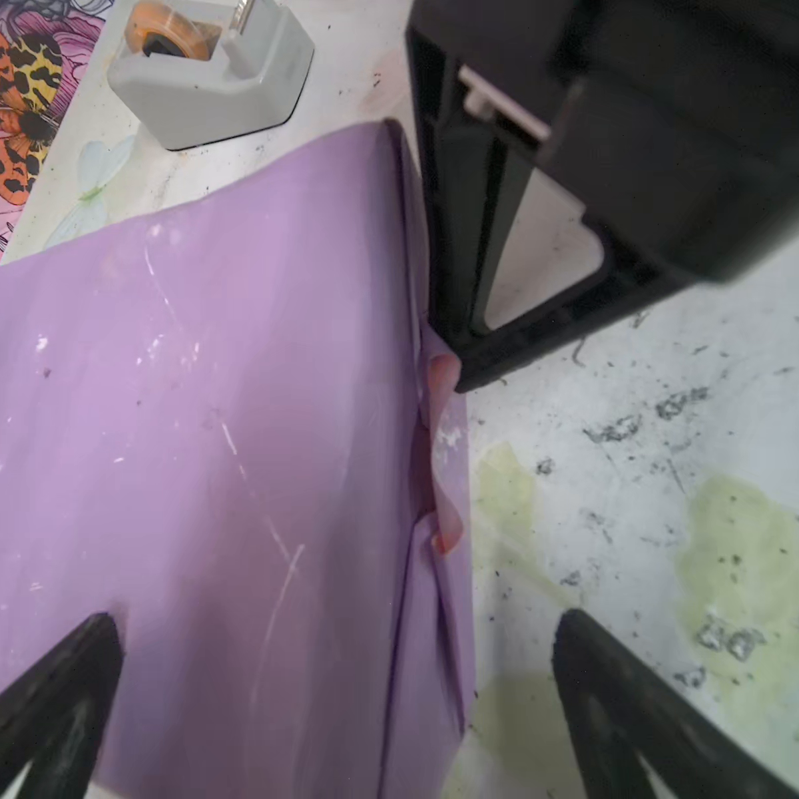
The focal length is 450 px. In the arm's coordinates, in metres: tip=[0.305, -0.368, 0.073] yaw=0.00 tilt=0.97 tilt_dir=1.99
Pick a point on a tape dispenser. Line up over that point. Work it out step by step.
Tape dispenser: pixel (210, 64)
Where the gripper would land: (430, 623)
Gap right in the image ≈ -0.086 m
Gap up in the image ≈ 0.254 m
Image right, in the arm's axes = (cos(yaw), sin(yaw)) = (cos(0.00), sin(0.00)) = (1.000, 0.000)
Image up, in the arm's axes = (-sin(yaw), cos(yaw)) = (0.000, 1.000)
Move = gap right × image right + gap up × image up = -0.086 × (1.000, 0.000) + 0.254 × (0.000, 1.000) = (-0.086, 0.254) m
New position = tip + move = (0.305, -0.368) + (-0.086, 0.254) = (0.219, -0.114) m
Distance to move = √((-0.086)² + 0.254²) = 0.268 m
Already lined up (within 0.02 m)? 0.268 ≥ 0.02, so no
